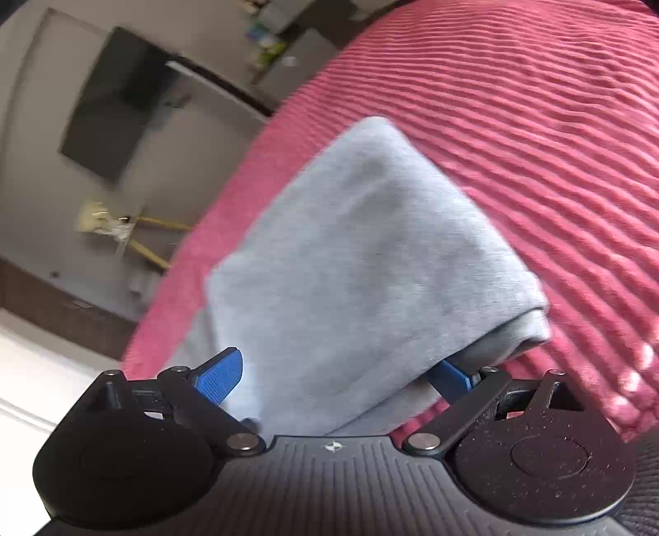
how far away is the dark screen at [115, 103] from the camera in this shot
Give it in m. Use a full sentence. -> From where the picture was taken, the dark screen at [115, 103] is about 1.241 m away.
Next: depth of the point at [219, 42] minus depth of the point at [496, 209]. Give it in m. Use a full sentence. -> The difference in camera distance, the point at [219, 42] minus the point at [496, 209], is 1.040 m.
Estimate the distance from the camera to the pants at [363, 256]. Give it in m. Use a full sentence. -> Along the camera's viewing axis, the pants at [363, 256] are 0.217 m out.
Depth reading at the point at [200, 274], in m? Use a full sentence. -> The point at [200, 274] appears at a camera distance of 0.573 m.
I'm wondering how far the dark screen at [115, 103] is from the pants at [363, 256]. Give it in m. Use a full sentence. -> The distance of the pants at [363, 256] from the dark screen at [115, 103] is about 1.962 m.
